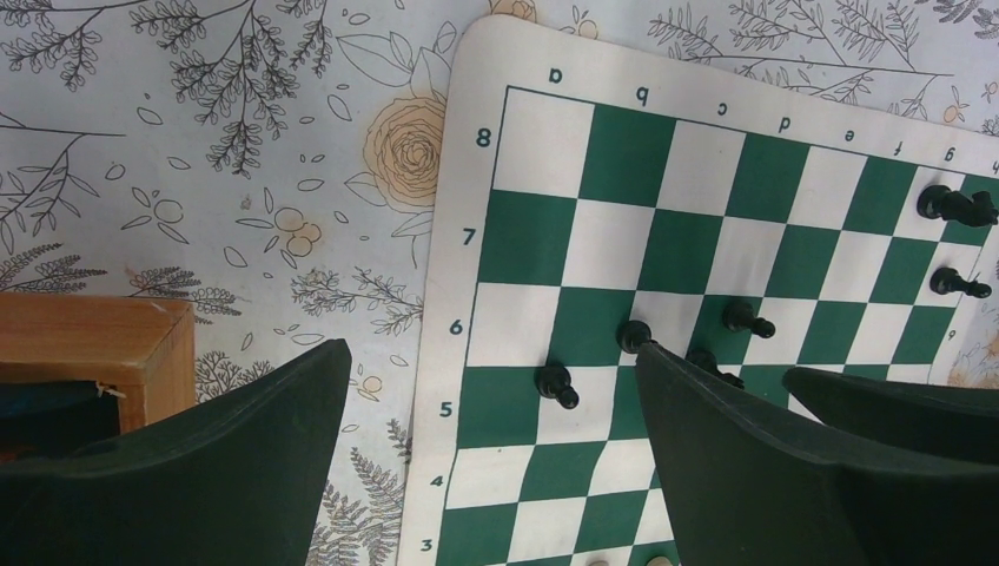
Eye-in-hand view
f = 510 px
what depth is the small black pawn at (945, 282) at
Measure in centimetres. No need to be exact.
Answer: About 28 centimeters.
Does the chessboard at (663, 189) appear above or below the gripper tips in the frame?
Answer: Above.
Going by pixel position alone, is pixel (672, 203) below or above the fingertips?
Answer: Above.
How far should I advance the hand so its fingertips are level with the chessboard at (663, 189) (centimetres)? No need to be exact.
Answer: About 9 centimeters.
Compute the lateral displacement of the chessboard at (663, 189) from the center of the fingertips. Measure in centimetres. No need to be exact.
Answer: Right by 7 centimeters.
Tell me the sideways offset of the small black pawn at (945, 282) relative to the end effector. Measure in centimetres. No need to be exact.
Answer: Right by 25 centimeters.
